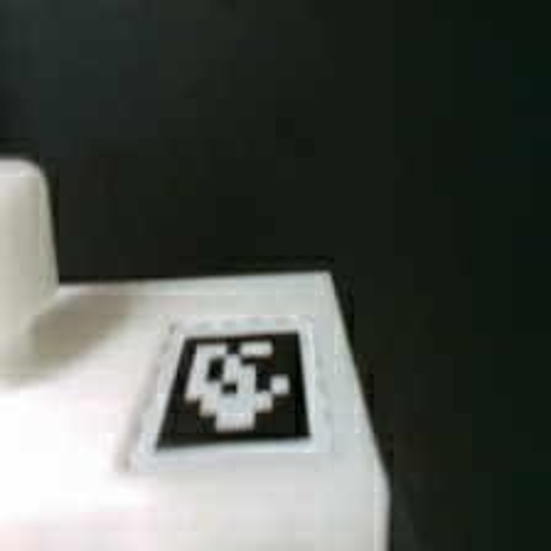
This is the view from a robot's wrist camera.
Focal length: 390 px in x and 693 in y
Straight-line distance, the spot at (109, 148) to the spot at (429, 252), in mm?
114 millimeters
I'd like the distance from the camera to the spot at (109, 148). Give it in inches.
5.2 inches
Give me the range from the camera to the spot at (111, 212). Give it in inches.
5.3 inches
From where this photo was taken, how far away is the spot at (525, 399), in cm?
15.5 centimeters
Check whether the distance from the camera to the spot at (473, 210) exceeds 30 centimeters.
no
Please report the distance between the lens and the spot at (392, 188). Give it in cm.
13.8 centimeters
